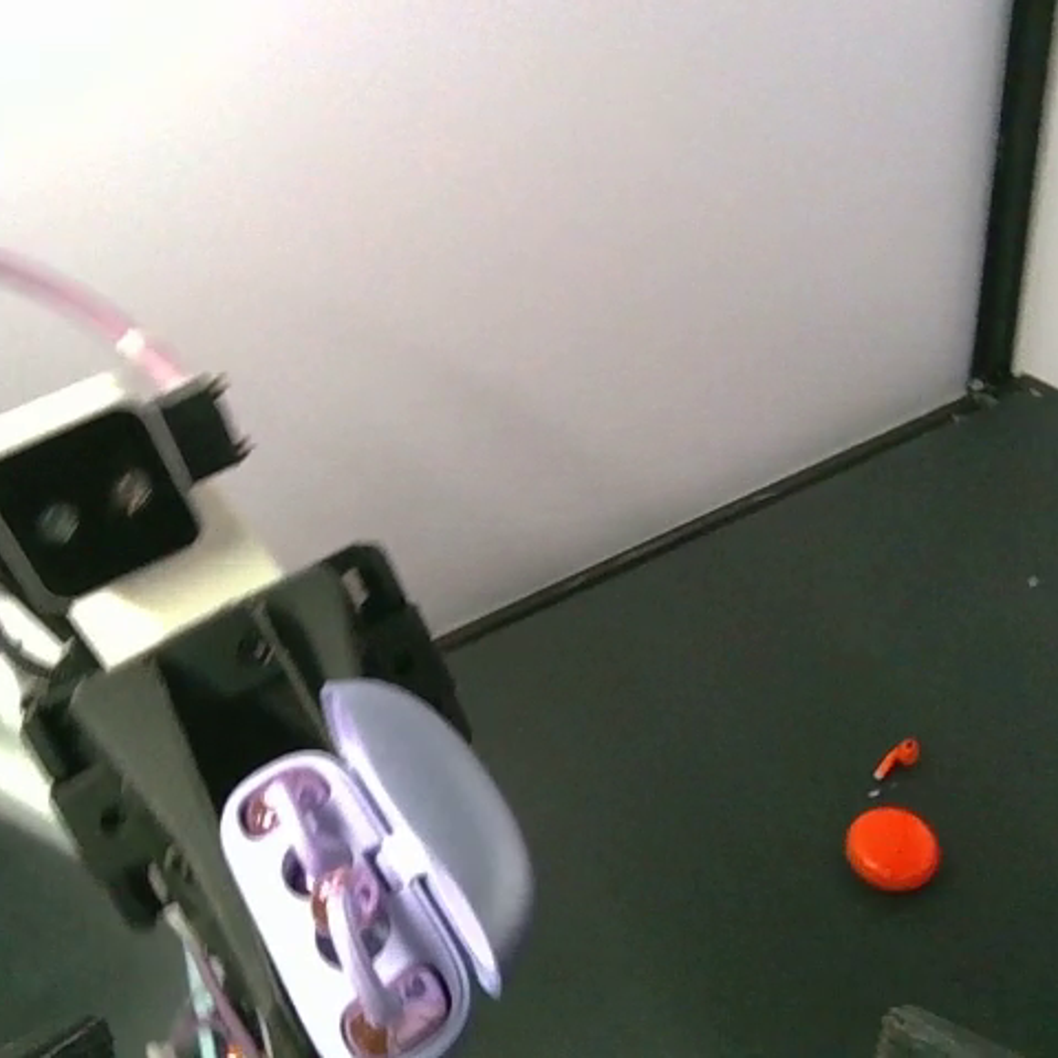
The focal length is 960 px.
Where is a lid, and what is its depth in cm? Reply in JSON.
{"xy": [413, 761], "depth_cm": 16.5}
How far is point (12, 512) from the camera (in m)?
0.213
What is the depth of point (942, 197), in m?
0.827
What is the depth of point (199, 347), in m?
0.654
